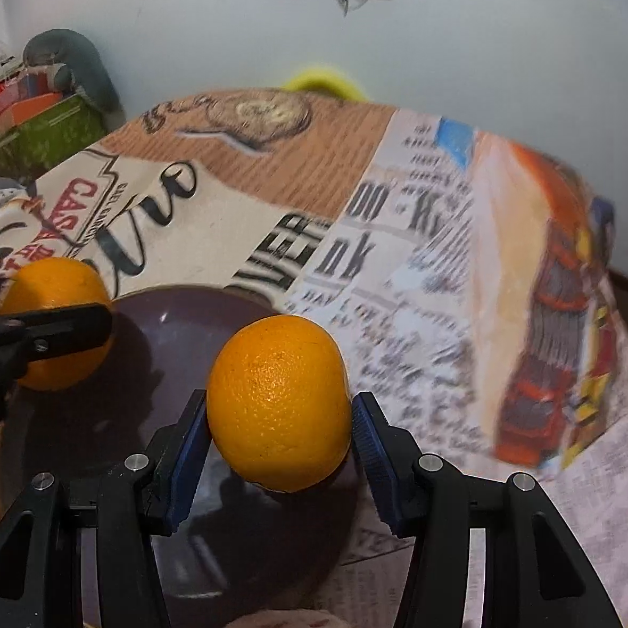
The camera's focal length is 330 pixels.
the plain orange camera distance	9.7 cm
width (the plain orange)	4.8 cm
